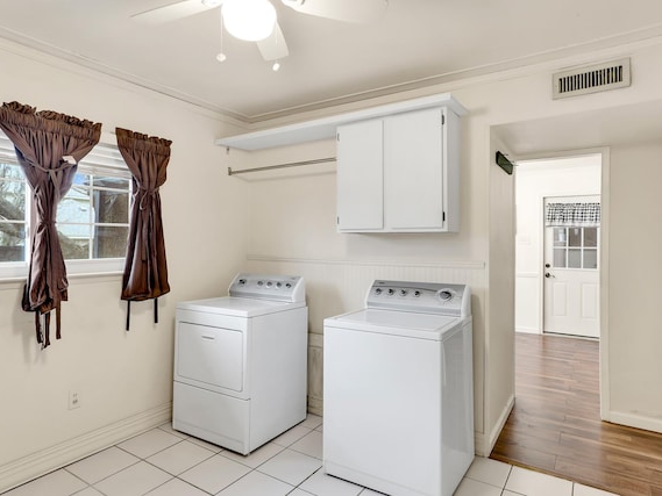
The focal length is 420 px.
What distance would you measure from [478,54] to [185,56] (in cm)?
165

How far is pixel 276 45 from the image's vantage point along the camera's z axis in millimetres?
1755

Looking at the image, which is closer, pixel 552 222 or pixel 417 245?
pixel 417 245

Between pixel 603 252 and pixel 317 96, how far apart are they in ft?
7.74

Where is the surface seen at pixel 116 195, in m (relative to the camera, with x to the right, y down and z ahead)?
(-1.41, -0.35, 2.76)

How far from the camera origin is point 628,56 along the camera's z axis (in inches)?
88.8

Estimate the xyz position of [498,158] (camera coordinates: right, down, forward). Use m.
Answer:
(1.10, -0.59, 2.82)

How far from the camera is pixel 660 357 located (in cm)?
300

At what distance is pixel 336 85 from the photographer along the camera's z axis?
282 centimetres

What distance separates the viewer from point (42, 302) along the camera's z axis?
7.16 ft

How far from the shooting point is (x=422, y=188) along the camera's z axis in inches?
98.7

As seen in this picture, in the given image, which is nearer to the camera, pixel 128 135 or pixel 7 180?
pixel 7 180

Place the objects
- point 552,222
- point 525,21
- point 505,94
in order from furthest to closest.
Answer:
point 552,222
point 505,94
point 525,21

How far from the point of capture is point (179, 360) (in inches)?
114

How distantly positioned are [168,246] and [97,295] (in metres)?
0.57

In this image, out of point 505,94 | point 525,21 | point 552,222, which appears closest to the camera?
point 525,21

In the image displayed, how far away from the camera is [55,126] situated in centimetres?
228

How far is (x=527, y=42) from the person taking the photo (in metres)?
2.24

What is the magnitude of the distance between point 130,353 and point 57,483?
790 mm

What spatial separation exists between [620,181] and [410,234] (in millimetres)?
1635

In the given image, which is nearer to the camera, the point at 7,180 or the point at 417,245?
the point at 7,180

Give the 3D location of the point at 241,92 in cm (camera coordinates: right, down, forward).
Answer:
(-63, -109, 296)

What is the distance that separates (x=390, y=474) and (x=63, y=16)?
276 cm
